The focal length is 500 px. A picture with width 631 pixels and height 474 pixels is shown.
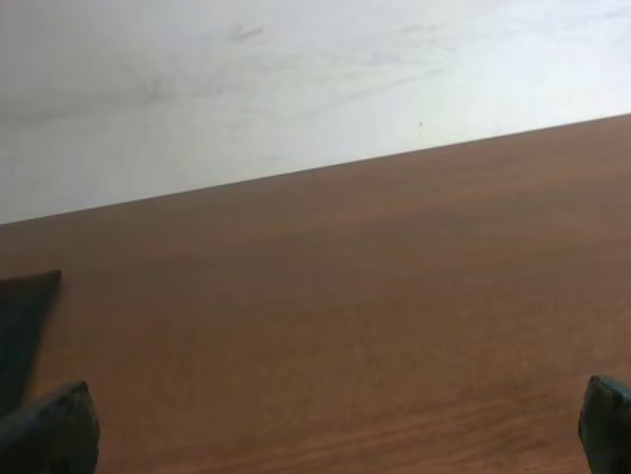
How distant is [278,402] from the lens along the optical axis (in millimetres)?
320

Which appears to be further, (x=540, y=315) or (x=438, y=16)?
(x=438, y=16)

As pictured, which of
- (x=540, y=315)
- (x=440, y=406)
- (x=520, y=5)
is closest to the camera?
(x=440, y=406)

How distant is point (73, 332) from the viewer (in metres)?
0.422

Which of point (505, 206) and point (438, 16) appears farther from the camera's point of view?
point (438, 16)

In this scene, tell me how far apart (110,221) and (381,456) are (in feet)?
1.449

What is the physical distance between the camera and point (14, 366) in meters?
0.384

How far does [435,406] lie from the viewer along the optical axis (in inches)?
11.60

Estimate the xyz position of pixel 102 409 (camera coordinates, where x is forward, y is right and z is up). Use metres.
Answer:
(0.342, -0.141, -0.115)

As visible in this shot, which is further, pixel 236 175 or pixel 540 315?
pixel 236 175

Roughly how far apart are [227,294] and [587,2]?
0.504 metres

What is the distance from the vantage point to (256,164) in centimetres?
61.9

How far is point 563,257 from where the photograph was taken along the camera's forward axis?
0.390m

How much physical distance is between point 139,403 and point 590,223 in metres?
0.386

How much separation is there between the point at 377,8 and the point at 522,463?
464 mm

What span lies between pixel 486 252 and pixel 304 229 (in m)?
0.178

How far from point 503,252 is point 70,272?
412 mm

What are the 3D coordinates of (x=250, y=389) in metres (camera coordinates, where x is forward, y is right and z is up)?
(0.333, -0.042, -0.100)

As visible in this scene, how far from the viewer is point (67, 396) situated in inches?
3.48

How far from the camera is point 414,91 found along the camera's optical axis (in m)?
0.583

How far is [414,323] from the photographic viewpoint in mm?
358

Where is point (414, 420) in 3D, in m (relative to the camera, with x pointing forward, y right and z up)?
(0.290, 0.058, -0.107)

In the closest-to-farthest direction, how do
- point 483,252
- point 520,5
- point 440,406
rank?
point 440,406
point 483,252
point 520,5
